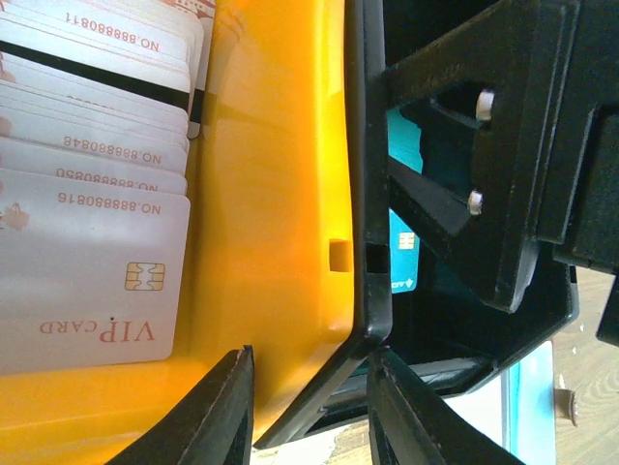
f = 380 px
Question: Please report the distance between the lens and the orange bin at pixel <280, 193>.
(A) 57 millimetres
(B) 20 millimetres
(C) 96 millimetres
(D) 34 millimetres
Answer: (C)

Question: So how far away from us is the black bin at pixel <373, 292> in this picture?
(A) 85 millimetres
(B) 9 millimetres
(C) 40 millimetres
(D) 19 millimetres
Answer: (A)

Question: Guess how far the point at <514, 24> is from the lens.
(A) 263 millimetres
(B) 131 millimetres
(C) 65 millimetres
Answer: (C)

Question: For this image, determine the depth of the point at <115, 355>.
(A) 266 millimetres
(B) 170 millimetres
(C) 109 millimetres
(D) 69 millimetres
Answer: (C)

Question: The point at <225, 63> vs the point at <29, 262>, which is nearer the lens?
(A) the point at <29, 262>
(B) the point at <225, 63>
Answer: (A)

